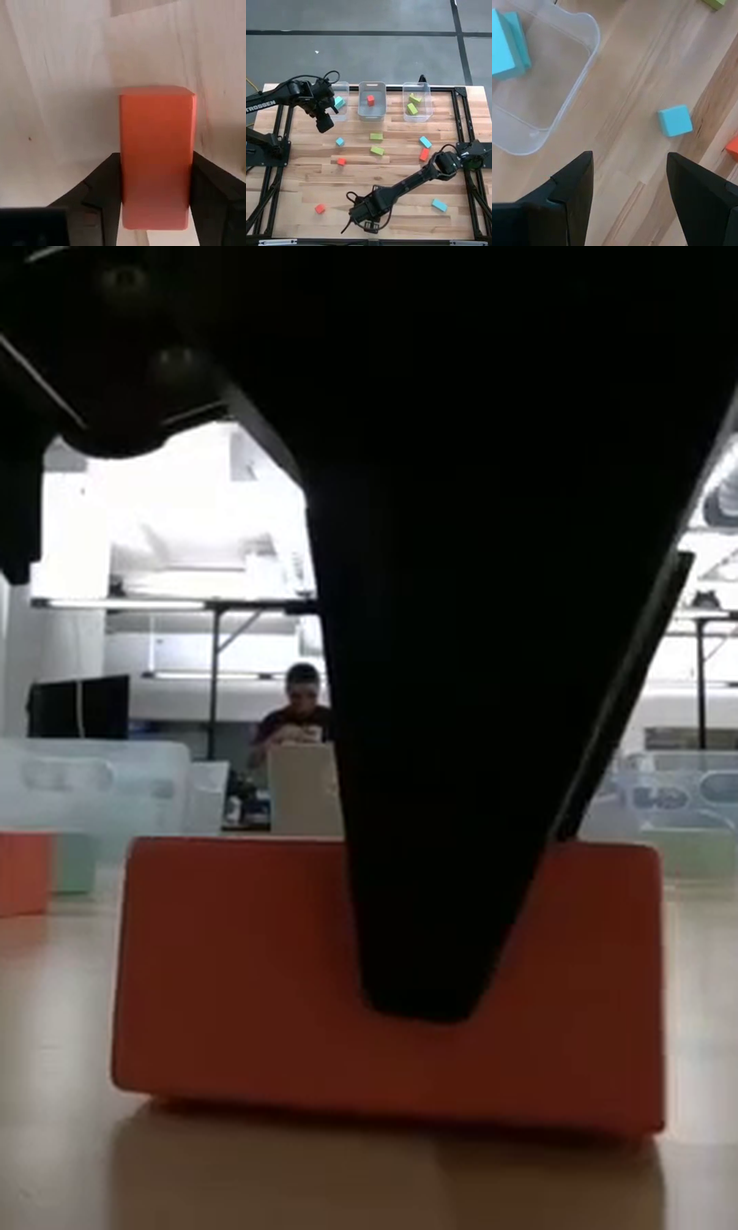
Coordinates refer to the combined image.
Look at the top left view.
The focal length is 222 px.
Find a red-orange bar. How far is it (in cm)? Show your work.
Pixel: (156, 154)
Opposite edges: (121, 158), (192, 158)
Apparent size = 192 − 121 = 71 px
Real size ≈ 2.8 cm
Distance = focal length × real size ÷ apparent size = 222 × 2.8 ÷ 71 = 8.8 cm
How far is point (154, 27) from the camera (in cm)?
10.8
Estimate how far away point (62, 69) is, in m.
0.118
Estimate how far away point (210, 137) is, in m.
0.118
